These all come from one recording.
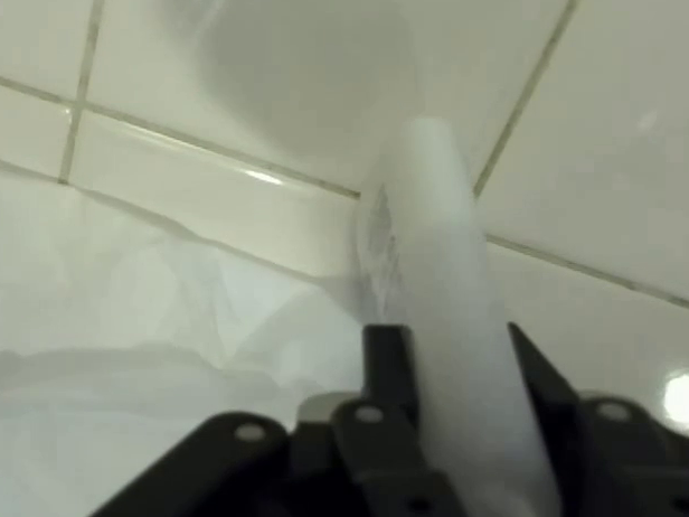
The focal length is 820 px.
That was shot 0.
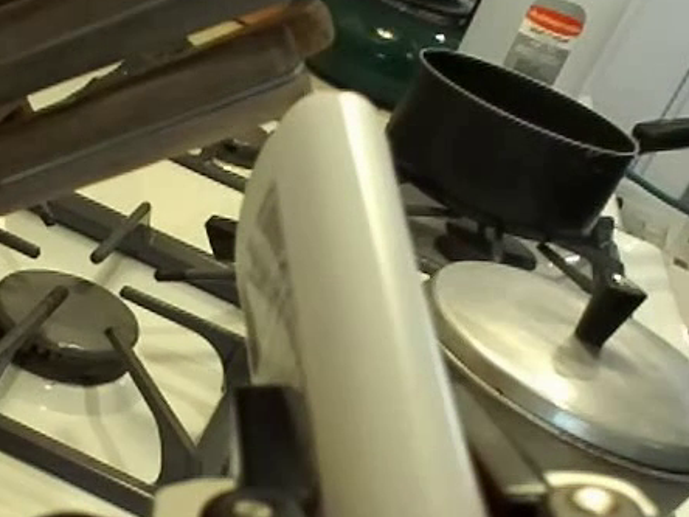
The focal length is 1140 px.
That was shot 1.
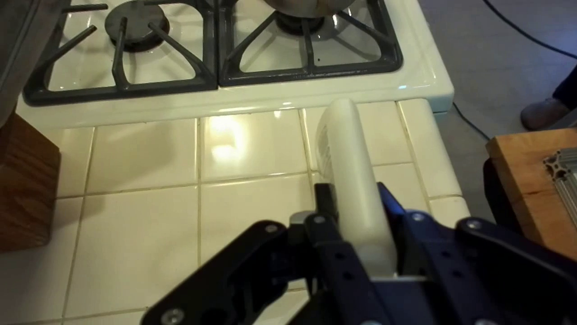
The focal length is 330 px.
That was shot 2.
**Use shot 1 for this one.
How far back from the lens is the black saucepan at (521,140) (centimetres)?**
Looking through the camera, the black saucepan at (521,140) is about 87.0 cm away.

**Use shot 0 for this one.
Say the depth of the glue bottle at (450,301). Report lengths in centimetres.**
The glue bottle at (450,301) sits 15.9 cm from the camera.

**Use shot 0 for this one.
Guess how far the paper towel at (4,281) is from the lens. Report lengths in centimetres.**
The distance between the lens and the paper towel at (4,281) is 23.0 cm.

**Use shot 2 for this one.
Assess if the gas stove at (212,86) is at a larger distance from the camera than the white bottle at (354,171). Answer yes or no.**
yes

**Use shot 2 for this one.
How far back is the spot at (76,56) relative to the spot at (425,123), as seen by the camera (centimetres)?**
From the viewpoint, the spot at (76,56) is farther than the spot at (425,123) by approximately 8.0 cm.

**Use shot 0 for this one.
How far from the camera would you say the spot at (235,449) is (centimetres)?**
From the lens, the spot at (235,449) is about 10.8 cm away.

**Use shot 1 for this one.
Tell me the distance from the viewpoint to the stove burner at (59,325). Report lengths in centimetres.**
In camera coordinates, the stove burner at (59,325) has a depth of 56.6 cm.

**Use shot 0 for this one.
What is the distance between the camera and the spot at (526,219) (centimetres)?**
Looking through the camera, the spot at (526,219) is about 23.3 cm away.

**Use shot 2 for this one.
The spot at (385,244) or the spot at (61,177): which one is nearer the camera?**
Checking the spot at (385,244) against the spot at (61,177), the one with less depth is the spot at (385,244).

